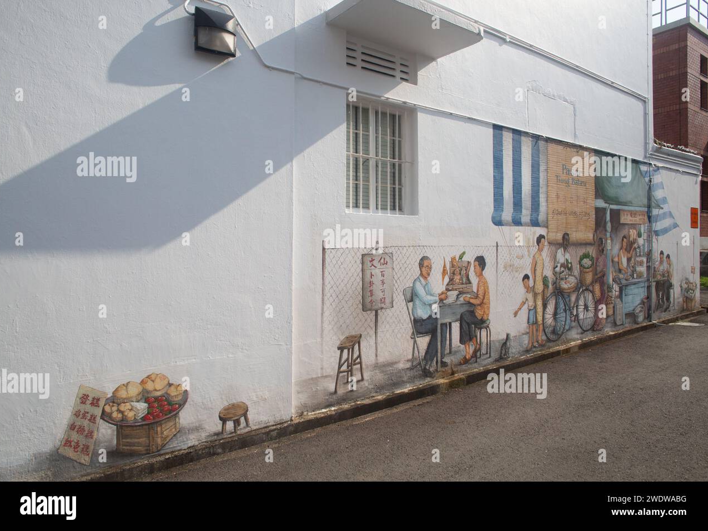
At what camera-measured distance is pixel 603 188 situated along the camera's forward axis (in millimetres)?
9680

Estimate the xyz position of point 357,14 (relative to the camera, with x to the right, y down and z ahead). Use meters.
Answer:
(0.04, -2.77, 5.48)

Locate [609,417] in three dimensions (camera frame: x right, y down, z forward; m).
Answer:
(2.93, 1.74, 5.68)

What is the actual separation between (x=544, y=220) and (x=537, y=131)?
1.48 meters

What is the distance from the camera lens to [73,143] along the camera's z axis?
4039 mm

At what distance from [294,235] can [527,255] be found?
4411mm

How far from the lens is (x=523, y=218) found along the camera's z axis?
26.1 ft

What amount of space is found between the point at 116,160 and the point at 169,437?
8.14 ft

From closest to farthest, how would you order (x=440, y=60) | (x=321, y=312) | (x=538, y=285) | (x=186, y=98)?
(x=186, y=98) < (x=321, y=312) < (x=440, y=60) < (x=538, y=285)

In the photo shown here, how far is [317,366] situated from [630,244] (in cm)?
814

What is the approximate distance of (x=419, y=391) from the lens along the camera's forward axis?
6.38m

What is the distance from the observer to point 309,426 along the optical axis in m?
5.31

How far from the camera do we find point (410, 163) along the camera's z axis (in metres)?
6.47

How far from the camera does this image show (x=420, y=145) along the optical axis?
21.1 ft

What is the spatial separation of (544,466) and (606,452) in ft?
2.40

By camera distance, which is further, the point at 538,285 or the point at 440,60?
the point at 538,285

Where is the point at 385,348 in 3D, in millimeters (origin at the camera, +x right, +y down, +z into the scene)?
(388, 1036, 6180)

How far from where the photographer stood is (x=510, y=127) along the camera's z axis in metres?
7.73

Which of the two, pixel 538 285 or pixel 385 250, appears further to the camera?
pixel 538 285

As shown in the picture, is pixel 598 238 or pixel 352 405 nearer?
pixel 352 405

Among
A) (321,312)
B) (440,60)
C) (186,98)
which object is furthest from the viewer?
(440,60)

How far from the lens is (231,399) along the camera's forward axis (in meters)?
4.83

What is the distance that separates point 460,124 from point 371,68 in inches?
65.2
